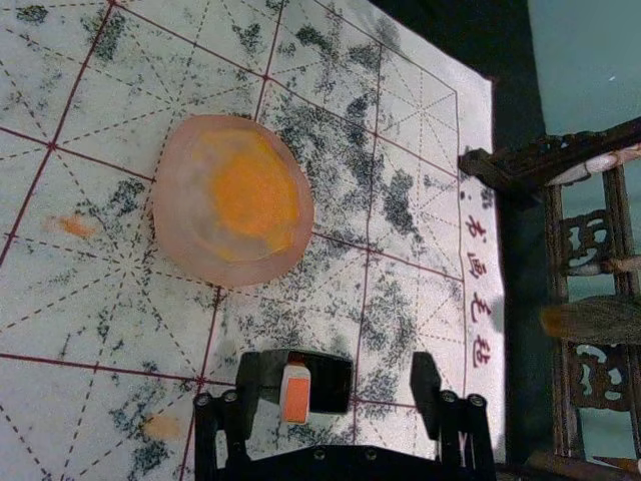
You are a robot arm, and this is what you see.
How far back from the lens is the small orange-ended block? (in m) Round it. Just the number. 0.16
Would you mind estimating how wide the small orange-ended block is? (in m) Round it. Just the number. 0.01
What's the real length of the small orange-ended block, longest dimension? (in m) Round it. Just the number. 0.02
